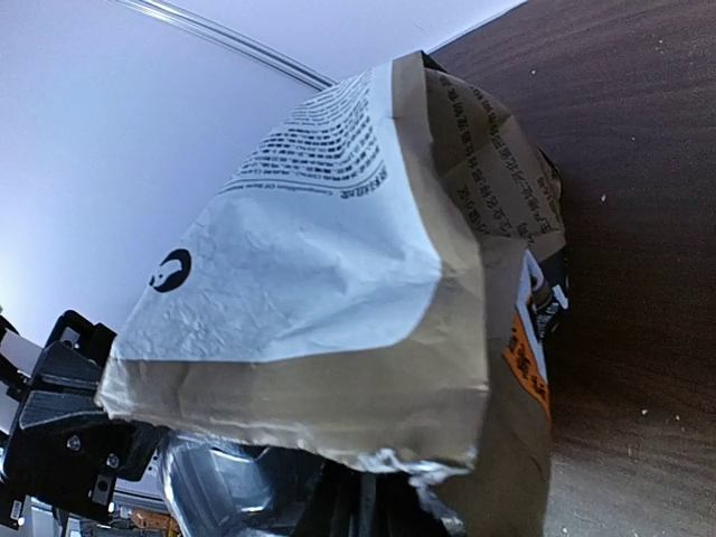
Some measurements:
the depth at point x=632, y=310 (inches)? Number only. 7.7
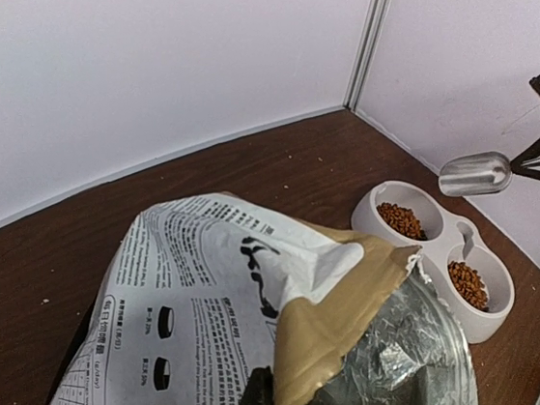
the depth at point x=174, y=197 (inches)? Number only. 19.8
